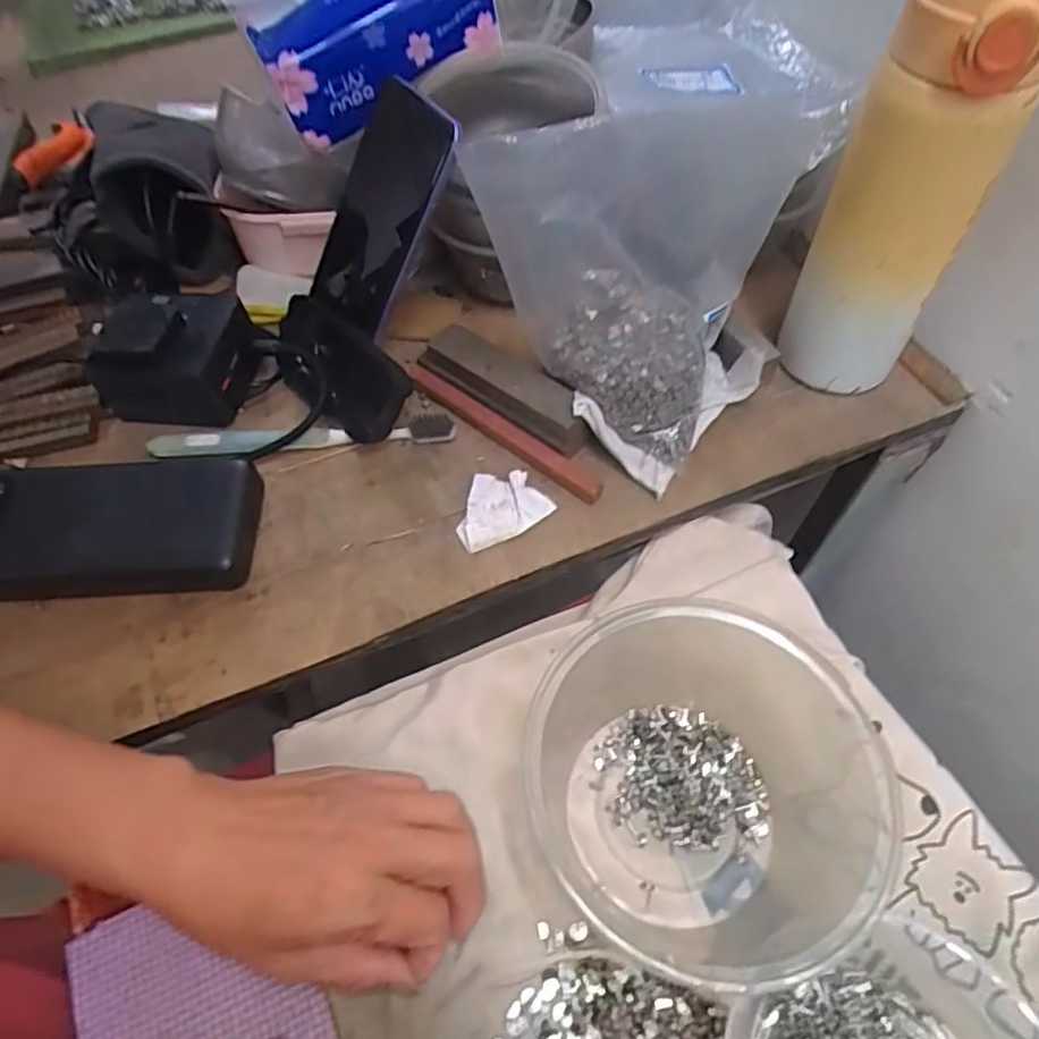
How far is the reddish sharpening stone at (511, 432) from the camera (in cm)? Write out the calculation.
Opposite edges: (409, 368), (601, 496)
Actual size parallel to the image plane ≈ 13.6 cm
Apparent size = √((601 − 409)² + (496 − 368)²) = 231 px
Focal length ≈ 680 px
Depth = focal length × actual size / apparent size = 680 × 13.6 / 231 = 40.0 cm
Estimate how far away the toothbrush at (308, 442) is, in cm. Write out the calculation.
Opposite edges: (146, 445), (454, 426)
Actual size parallel to the image plane ≈ 18.5 cm
Apparent size = √((454 − 146)² + (445 − 426)²) = 309 px
Depth = focal length × actual size / apparent size = 680 × 18.5 / 309 = 40.7 cm
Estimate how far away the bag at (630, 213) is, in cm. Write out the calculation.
Opposite edges: (785, 28), (601, 414)
Actual size parallel to the image plane ≈ 23.4 cm
Apparent size = √((785 − 601)² + (414 − 28)²) = 428 px
Depth = focal length × actual size / apparent size = 680 × 23.4 / 428 = 37.2 cm
